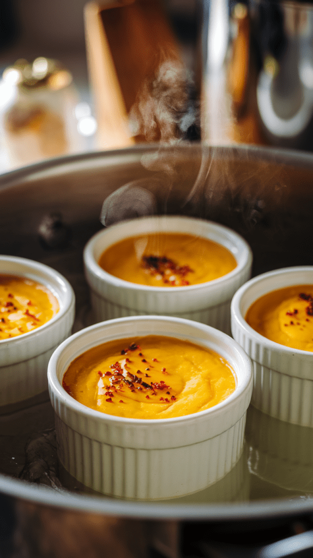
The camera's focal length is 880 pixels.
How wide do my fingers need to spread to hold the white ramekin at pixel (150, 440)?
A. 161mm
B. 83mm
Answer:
B
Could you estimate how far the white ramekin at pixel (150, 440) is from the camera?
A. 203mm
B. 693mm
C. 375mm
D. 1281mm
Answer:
C
